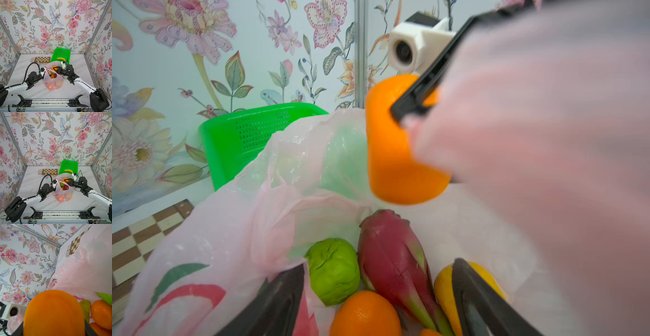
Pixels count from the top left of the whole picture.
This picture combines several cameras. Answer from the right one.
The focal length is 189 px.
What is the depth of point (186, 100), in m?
0.403
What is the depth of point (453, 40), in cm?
11.0
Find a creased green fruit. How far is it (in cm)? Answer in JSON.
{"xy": [333, 270], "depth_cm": 20.7}
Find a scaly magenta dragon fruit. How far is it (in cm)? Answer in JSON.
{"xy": [391, 255], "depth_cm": 21.4}
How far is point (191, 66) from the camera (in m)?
0.393
